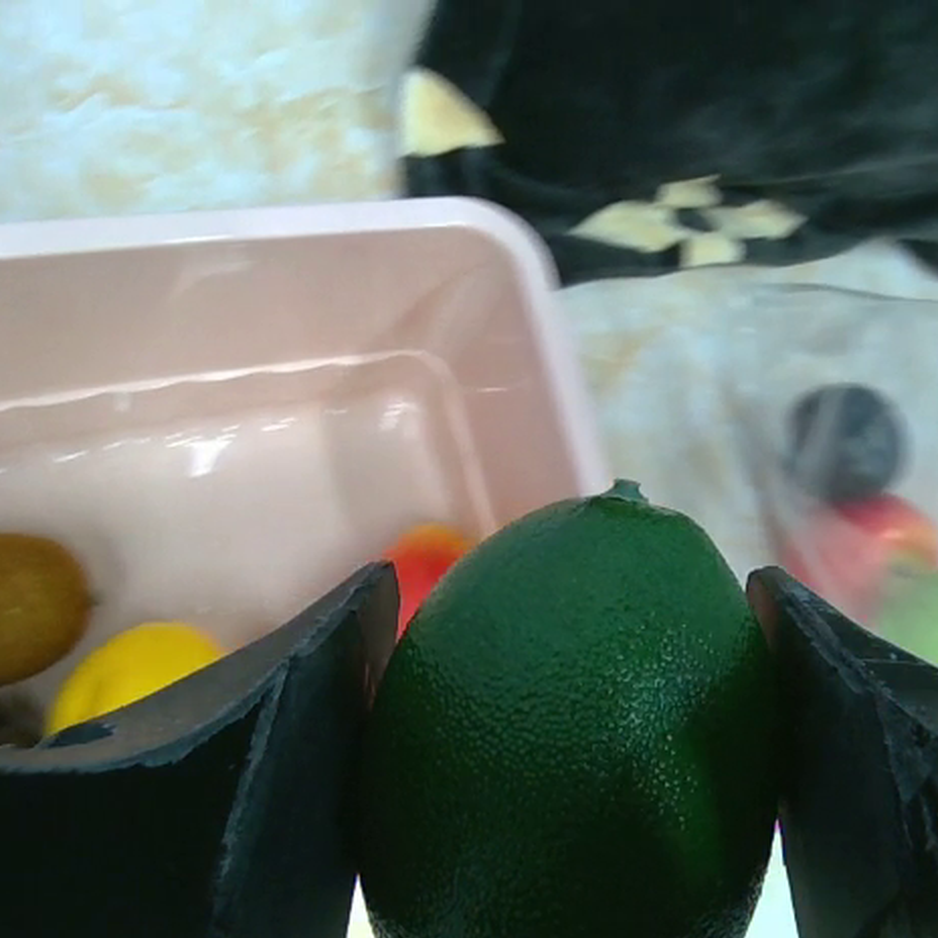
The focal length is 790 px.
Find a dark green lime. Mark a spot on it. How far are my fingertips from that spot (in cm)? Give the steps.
Where the fingertips would meet: pixel (575, 588), depth ≈ 14.9 cm
Dark green lime: pixel (571, 807), depth ≈ 8.9 cm
Forward = object depth - fingertip depth = 8.9 - 14.9 = -6.0 cm
Right of the fingertips ≈ -0.1 cm
Down from the fingertips ≈ 1.7 cm
Straight-line distance = √(forward² + right² + down²) = √((-6.0)² + (-0.1)² + 1.7²) = 6.2 cm
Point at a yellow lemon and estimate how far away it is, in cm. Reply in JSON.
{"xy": [128, 680], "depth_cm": 28.0}
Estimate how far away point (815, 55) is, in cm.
37.0
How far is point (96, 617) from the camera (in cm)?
33.6
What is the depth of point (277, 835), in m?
0.087
